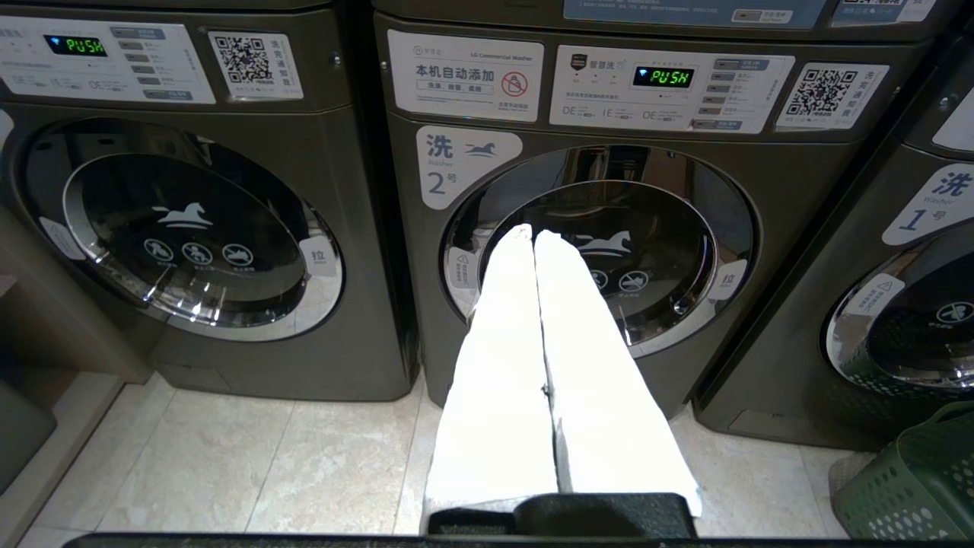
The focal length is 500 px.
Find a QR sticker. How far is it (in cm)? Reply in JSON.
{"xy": [255, 55], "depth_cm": 62.8}
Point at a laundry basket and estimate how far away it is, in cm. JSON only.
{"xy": [904, 501], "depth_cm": 95.1}
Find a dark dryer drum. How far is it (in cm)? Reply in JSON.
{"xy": [850, 360], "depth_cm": 96.3}
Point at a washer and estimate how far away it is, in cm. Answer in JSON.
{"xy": [191, 183], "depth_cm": 80.4}
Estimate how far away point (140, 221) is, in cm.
87.7
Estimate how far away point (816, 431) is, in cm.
119.1
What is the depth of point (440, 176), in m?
0.745
